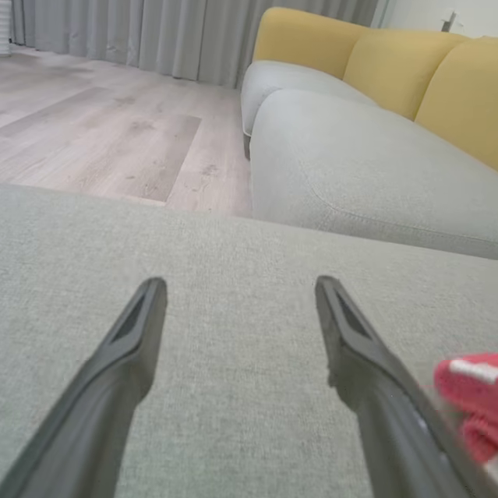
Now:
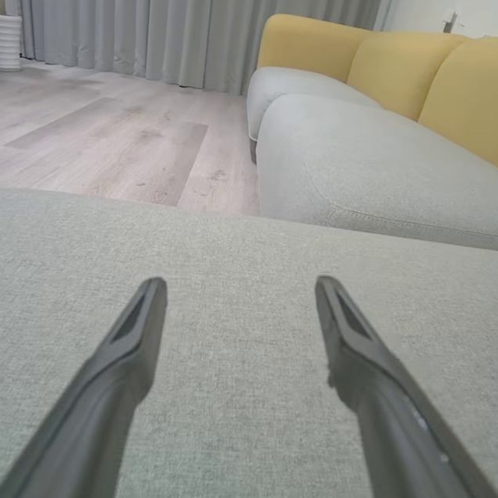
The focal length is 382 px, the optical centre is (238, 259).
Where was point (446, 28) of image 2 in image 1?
[444, 27]
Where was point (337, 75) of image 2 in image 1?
[333, 72]
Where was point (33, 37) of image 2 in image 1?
[23, 22]
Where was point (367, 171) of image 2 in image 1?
[365, 172]
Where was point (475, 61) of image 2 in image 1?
[475, 62]
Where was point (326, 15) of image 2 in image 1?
[323, 10]
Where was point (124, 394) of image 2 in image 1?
on the gripper
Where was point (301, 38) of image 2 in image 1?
[298, 32]
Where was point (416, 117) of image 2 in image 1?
[413, 116]
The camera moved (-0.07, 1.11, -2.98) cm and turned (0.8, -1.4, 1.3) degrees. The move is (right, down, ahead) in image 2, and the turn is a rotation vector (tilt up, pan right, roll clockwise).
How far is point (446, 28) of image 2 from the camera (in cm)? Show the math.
In image 1: (444, 27)
Lens distortion: too large to triangulate
Estimated depth ≈ 199.7 cm
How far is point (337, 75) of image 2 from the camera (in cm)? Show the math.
In image 1: (333, 72)
Lens distortion: small
Corrected for the turn = (333, 72) rotated by (-0.8, 1.4, -1.3) degrees = (338, 75)
Disparity in x = 338 - 337 = 1 px, too small to triangulate
Estimated depth ≈ 253.4 cm
